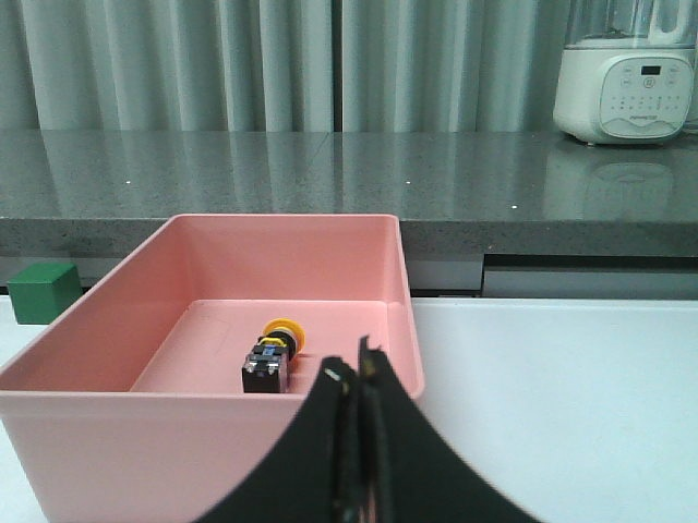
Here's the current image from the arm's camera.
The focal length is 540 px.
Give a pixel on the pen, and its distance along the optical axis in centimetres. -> The camera can't see the pen from here.
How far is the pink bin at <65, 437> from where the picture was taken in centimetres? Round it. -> I'd estimate 29 centimeters.
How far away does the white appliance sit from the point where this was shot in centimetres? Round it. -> Close to 88 centimeters.
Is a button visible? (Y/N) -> Y
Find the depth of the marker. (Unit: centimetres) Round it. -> I can't find the marker in this picture.
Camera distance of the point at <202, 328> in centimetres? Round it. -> It's about 54 centimeters away.
